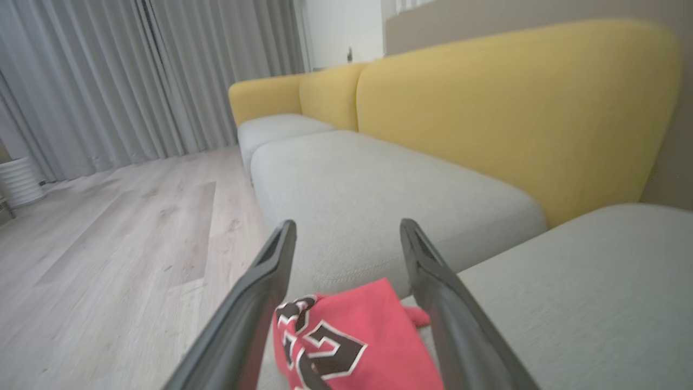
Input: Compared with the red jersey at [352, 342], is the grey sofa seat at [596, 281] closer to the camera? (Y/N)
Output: N
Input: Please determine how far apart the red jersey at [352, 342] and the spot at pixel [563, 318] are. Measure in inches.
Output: The distance from the red jersey at [352, 342] to the spot at pixel [563, 318] is 8.6 inches.
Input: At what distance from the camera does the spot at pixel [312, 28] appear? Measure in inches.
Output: The camera is separated from the spot at pixel [312, 28] by 100.9 inches.
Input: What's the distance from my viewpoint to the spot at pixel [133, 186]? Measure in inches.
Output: The spot at pixel [133, 186] sits 82.7 inches from the camera.
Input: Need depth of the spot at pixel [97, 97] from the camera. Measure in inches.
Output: The distance from the camera to the spot at pixel [97, 97] is 99.2 inches.
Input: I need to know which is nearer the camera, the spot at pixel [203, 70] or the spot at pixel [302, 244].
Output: Weighing the spot at pixel [203, 70] against the spot at pixel [302, 244] for camera distance, the nearer is the spot at pixel [302, 244].
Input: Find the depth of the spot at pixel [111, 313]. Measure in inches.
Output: The distance from the camera to the spot at pixel [111, 313] comes out to 33.4 inches.
